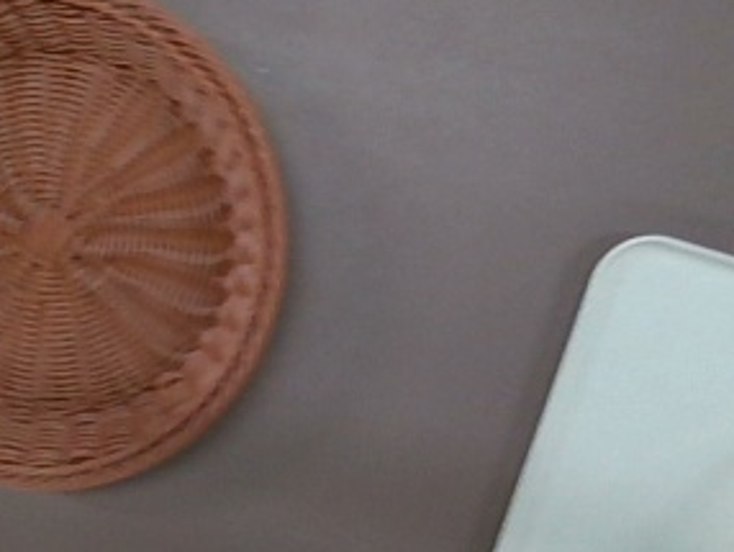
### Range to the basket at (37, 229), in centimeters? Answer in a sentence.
From the look of it, the basket at (37, 229) is 59.7 cm from the camera.

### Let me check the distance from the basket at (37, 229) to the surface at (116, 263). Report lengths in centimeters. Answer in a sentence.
The basket at (37, 229) and the surface at (116, 263) sit about 5.3 cm from each other.

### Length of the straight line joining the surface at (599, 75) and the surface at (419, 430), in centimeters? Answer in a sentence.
The vector from the surface at (599, 75) to the surface at (419, 430) has a length of 23.2 cm.

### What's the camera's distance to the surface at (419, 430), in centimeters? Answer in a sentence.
The camera sees the surface at (419, 430) at a depth of 61.6 cm.

